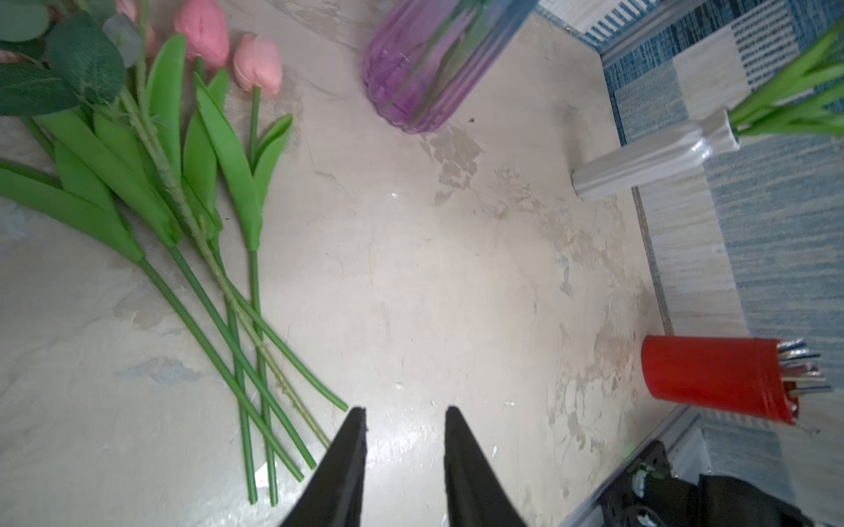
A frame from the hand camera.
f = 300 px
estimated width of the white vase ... 58 millimeters
